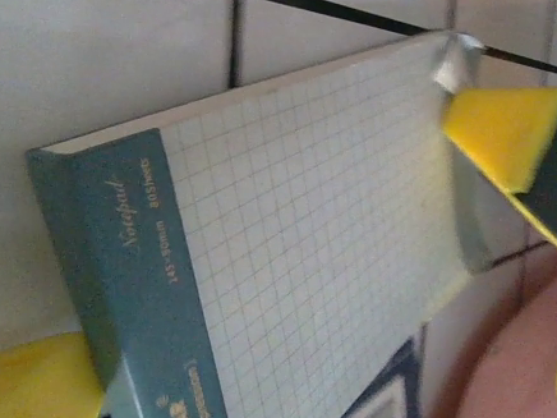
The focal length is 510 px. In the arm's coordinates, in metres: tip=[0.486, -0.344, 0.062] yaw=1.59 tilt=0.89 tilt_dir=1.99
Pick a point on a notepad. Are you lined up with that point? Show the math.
Notepad: pixel (302, 275)
Where the gripper would land if it went straight down: (246, 321)
Error right in the image ≈ 0.018 m
Error up in the image ≈ 0.005 m
Image right, in the arm's axes = (cos(yaw), sin(yaw)) = (cos(1.59), sin(1.59)) = (-0.019, 1.000)
Image up, in the arm's axes = (-sin(yaw), cos(yaw)) = (-1.000, -0.019)
Move = error right · image right + error up · image up = 0.018 · (-0.019, 1.000) + 0.005 · (-1.000, -0.019) = (-0.005, 0.018) m
New position = tip + move = (0.486, -0.344) + (-0.005, 0.018) = (0.481, -0.326) m
Length of the move = √((-0.005)² + 0.018²) = 0.019 m
Lined up (within 0.02 m)? 0.019 < 0.02, so yes
